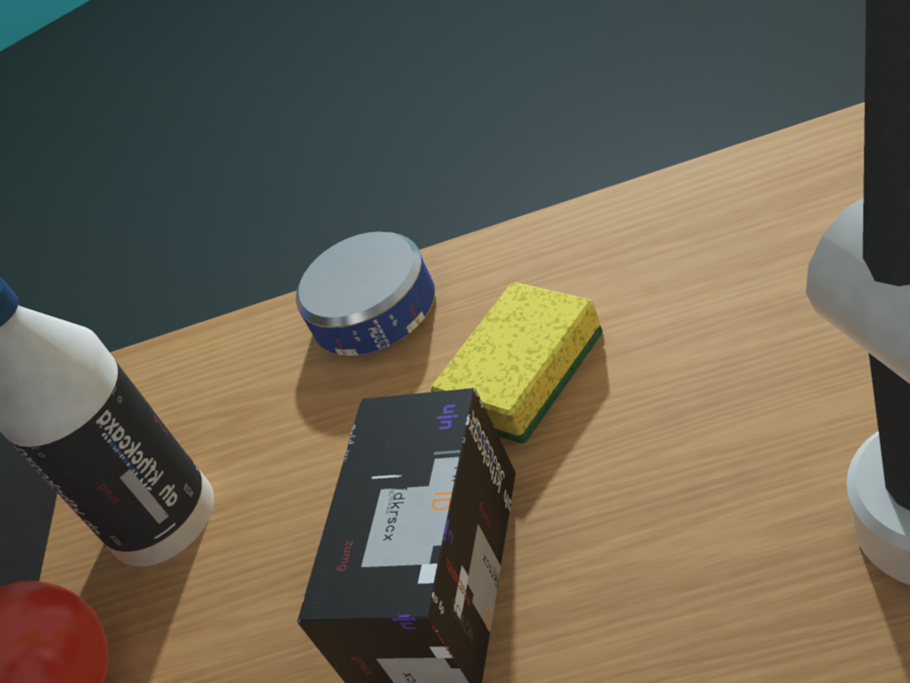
Comparing the sponge located at (523, 356) and point (279, 354), the more distant object is point (279, 354).
From the look of it, the box located at (412, 542) is 511mm from the camera.
In camera coordinates, point (895, 354) has a depth of 400mm.
